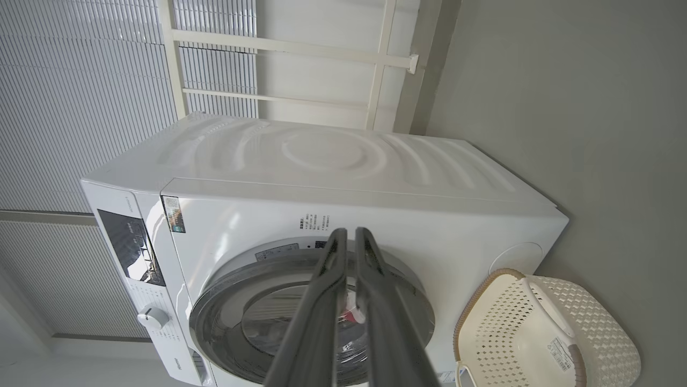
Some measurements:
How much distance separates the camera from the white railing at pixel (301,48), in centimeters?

110.6 centimeters

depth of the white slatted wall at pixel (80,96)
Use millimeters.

1202 millimeters

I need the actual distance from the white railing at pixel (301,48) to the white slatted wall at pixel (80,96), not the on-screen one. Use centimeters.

109.2 centimeters

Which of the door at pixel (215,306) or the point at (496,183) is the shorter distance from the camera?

the door at pixel (215,306)

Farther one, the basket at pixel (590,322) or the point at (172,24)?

the point at (172,24)

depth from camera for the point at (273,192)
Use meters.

0.425 meters

